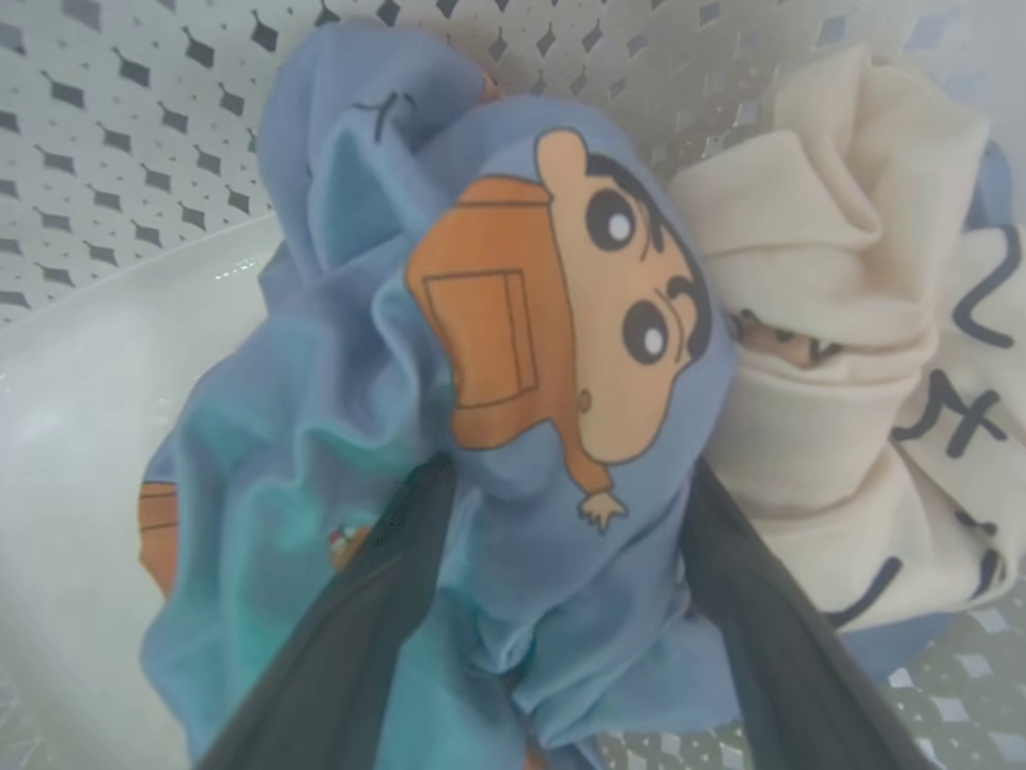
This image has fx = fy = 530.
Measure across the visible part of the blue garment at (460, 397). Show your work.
Actual size ≈ 8.4 cm
Endpoints: (189, 397), (723, 397)
Size in pixels = 723 - 189 = 534 px
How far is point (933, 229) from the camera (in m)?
0.080
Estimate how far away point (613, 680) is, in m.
0.094
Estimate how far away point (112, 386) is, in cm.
15.0
